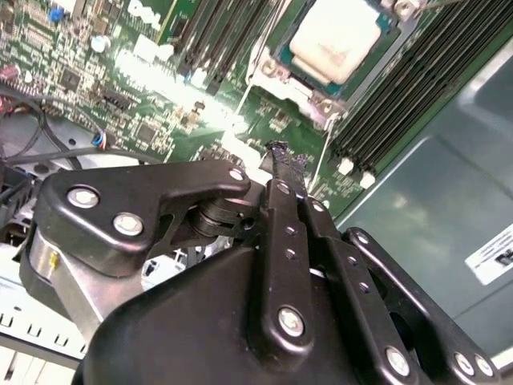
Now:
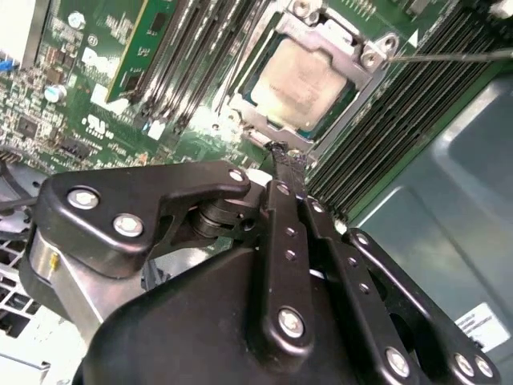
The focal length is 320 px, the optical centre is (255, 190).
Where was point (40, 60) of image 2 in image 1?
[87, 10]
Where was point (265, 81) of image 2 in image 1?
[303, 31]
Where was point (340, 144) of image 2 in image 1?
[370, 96]
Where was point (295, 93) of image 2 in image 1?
[330, 44]
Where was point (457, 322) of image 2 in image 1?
[494, 240]
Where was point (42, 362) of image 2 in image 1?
hidden
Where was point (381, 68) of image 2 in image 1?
[414, 17]
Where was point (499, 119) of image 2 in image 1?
out of view
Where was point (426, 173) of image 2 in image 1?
[454, 121]
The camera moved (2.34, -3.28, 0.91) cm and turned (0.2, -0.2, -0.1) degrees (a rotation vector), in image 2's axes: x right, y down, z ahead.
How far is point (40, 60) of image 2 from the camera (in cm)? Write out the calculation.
Match in image 1: (87, 10)
Lens distortion: small
Without the rotation = (87, 10) rotated by (-0.2, 0.2, 0.1) degrees = (89, 12)
Disparity in x = 89 - 40 = 49 px
Pixels from centre = 89 - 255 = -166 px
Depth = (focal length × move right - pixels from centre × move ahead) / disparity = (320 × 2.34 - (-166) × 0.91) / 49 = (748.8 - (-151.06)) / 49 = 899.86 / 49 = 18.4 cm
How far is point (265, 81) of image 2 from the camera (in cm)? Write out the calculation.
Match in image 1: (303, 31)
Lens distortion: small
Without the rotation = (303, 31) rotated by (-0.2, 0.2, 0.1) degrees = (304, 32)
Disparity in y = 32 - 81 = -49 px
Pixels from centre = 32 - 190 = -158 px
Depth = (focal length × move down - pixels from centre × move ahead) / disparity = (320 × (-3.28) - (-158) × 0.91) / (-49) = (-1049.6 - (-143.78)) / (-49) = -905.82 / (-49) = 18.5 cm
